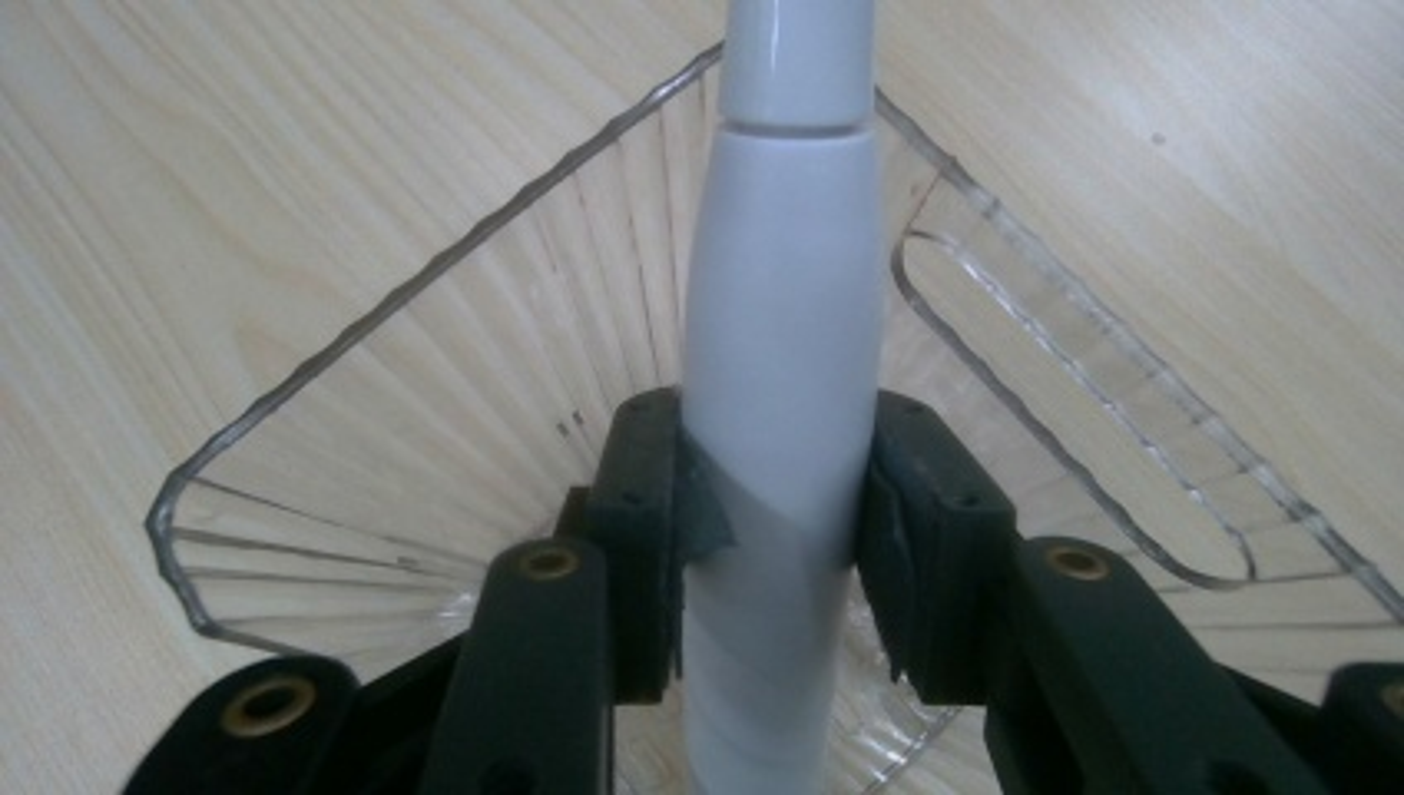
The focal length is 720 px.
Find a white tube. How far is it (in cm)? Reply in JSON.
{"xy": [786, 250], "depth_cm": 7.7}
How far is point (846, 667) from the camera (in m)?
0.173
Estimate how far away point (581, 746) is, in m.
0.049
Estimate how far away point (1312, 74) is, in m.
0.227
